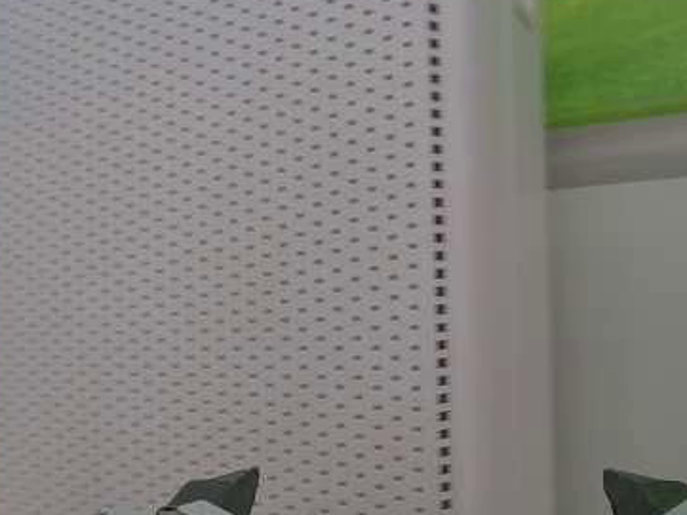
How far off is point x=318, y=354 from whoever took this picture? 25 inches
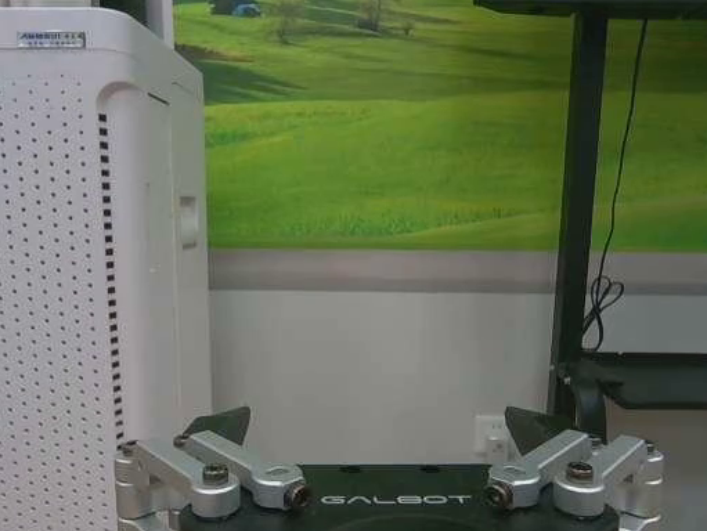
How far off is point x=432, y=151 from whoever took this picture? 41 inches
